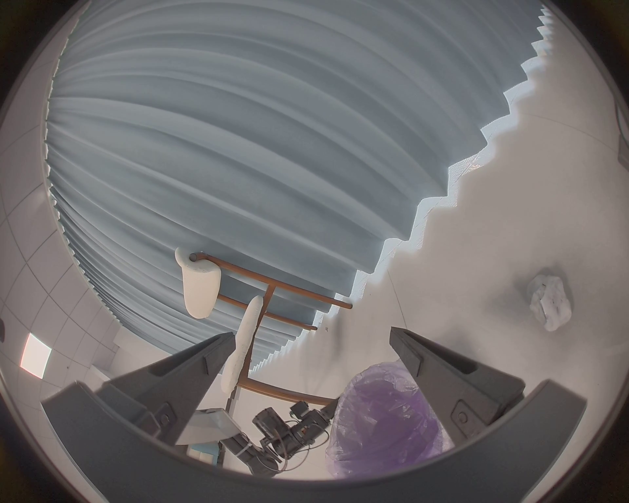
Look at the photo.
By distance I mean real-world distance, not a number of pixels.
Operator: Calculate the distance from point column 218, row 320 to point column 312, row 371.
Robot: 736 mm
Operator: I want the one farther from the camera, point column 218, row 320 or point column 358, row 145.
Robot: point column 218, row 320
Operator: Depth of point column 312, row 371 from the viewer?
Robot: 817 mm
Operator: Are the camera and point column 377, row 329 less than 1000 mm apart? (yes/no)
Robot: yes
